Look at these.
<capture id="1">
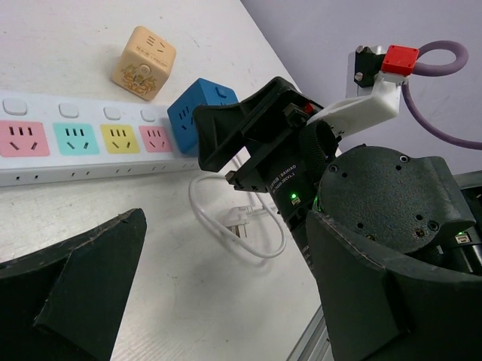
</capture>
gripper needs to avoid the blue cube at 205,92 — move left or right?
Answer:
right
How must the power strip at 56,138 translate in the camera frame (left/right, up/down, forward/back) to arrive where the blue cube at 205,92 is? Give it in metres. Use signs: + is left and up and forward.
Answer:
-0.126, 0.054, 0.046
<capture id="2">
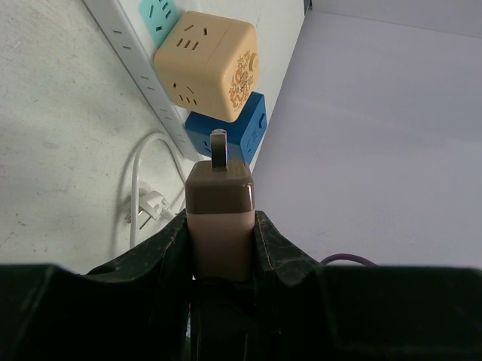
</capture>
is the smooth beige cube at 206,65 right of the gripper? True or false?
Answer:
False
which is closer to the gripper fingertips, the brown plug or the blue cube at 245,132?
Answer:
brown plug
